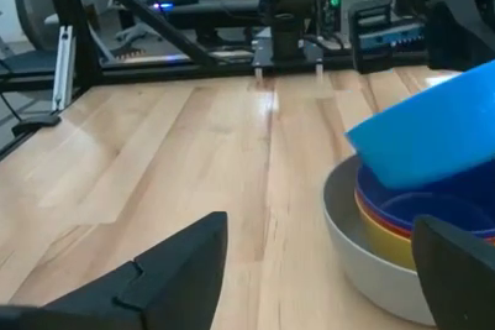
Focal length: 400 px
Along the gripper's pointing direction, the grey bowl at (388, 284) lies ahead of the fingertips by 103 mm.
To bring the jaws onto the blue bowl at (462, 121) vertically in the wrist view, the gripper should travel 6 mm up.
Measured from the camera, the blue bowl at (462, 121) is 190 mm away.
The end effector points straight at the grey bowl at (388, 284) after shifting 48 mm to the right and 98 mm down.
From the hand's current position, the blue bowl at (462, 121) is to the right.
